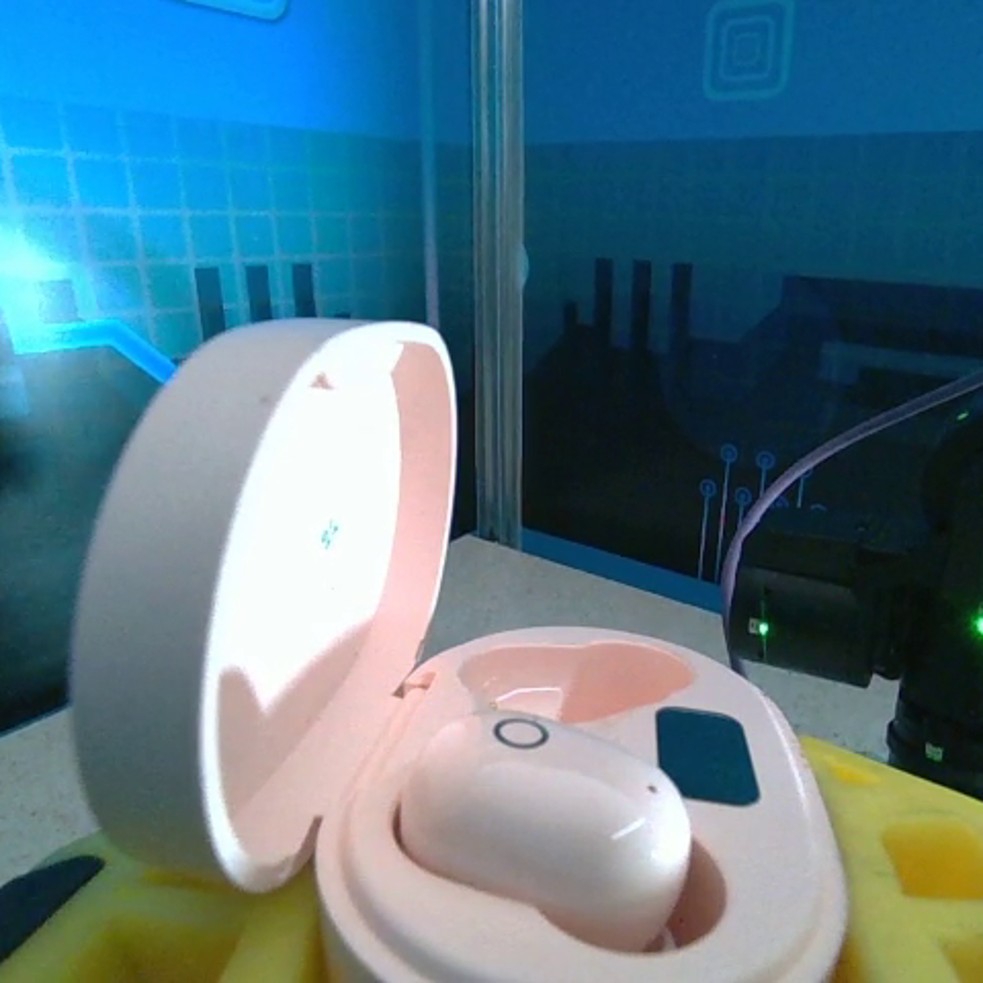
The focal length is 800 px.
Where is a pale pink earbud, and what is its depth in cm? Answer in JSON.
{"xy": [523, 807], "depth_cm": 5.5}
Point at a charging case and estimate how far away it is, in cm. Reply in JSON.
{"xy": [254, 705], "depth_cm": 6.6}
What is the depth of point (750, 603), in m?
0.339
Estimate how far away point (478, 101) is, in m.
0.778
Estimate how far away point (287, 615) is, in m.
0.071
